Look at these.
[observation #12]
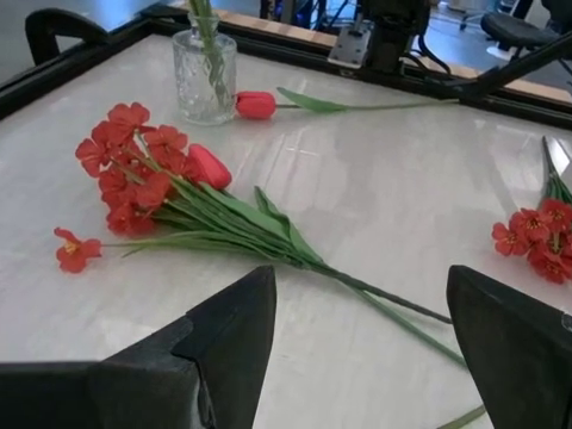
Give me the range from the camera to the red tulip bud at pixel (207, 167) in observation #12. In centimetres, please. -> 33 cm
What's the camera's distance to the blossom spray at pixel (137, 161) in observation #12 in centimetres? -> 31 cm
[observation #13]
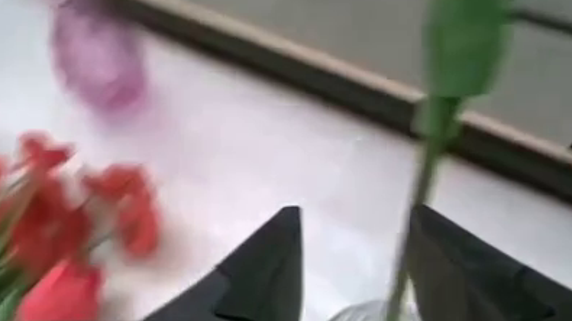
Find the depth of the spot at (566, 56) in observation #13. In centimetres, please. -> 149 cm
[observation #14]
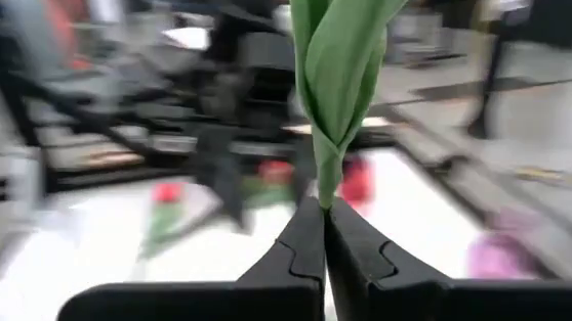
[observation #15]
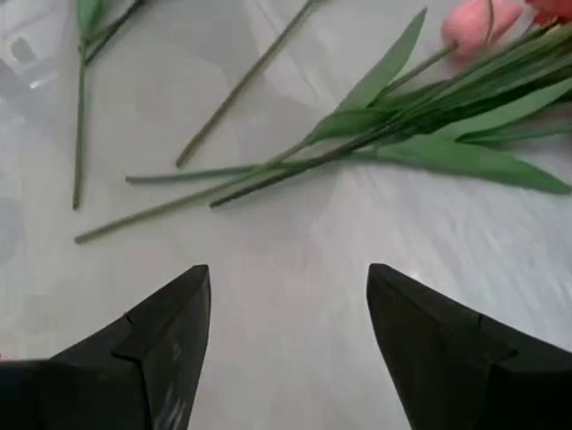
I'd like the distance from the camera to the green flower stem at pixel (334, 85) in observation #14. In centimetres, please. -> 9 cm
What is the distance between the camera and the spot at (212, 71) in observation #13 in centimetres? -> 38 cm
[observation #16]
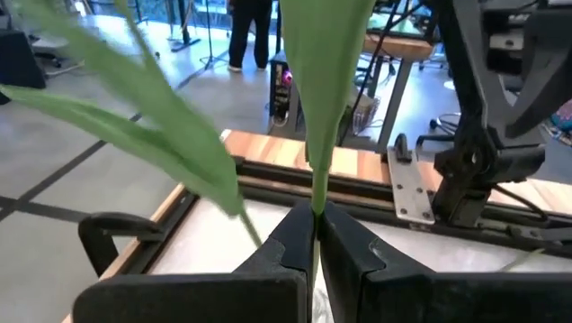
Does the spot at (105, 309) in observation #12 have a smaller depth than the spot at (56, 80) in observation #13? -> yes
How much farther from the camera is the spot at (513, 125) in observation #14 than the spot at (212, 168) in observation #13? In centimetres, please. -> 247 cm
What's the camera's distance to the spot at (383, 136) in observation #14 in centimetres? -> 77 cm
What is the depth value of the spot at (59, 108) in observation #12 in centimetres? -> 44 cm
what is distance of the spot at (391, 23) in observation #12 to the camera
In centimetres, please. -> 53 cm
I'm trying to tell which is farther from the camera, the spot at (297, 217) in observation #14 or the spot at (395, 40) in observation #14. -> the spot at (395, 40) in observation #14
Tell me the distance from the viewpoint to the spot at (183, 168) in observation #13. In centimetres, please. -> 33 cm
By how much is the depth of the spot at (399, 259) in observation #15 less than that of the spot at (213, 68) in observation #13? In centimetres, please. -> 16 cm
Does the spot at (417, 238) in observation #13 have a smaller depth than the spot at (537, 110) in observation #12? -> yes
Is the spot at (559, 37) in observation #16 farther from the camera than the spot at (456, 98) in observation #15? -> no
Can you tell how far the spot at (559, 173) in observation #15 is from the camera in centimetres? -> 23 cm
